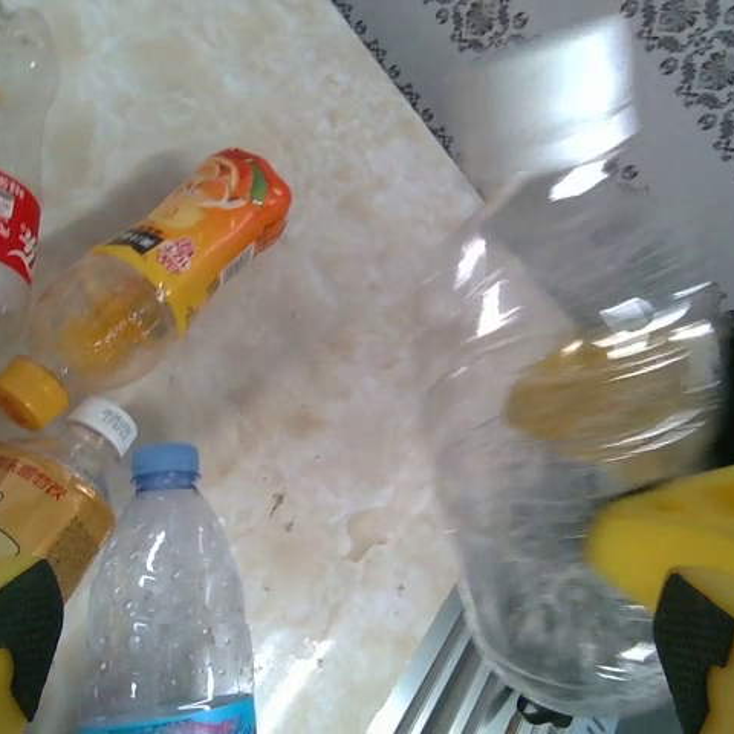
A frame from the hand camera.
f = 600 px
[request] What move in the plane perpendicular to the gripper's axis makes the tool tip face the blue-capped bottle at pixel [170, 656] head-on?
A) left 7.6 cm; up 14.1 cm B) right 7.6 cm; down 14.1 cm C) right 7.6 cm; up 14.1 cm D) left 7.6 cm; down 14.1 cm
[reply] D)
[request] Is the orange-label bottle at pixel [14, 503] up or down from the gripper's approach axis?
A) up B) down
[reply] B)
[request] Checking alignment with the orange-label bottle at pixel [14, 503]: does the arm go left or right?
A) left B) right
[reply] A)
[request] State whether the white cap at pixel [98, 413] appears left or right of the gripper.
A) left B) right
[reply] A)
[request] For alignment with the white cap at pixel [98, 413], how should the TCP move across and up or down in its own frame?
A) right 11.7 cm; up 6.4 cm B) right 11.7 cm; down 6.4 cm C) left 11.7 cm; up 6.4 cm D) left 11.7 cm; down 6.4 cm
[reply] D)
